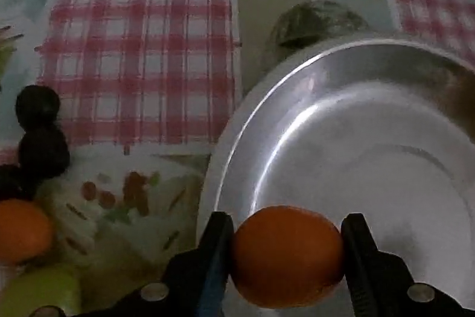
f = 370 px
Report the depth value at the orange near (288, 253).
A. 10.1 centimetres
B. 19.2 centimetres
C. 36.5 centimetres
=> A.
For a two-finger grasp, how wide is the orange near (288, 253)?
A. 6.1 centimetres
B. 3.3 centimetres
=> B.
Depth reading at the green fruit near (53, 286)?
A. 13.0 centimetres
B. 7.0 centimetres
=> A.
From the camera, how far is the steel plate?
A. 48.1 centimetres
B. 10.5 centimetres
C. 22.5 centimetres
=> C.
So how far is the steel plate near (382, 128) from the orange near (288, 253)?
A. 7.2 centimetres
B. 27.8 centimetres
C. 14.2 centimetres
=> C.
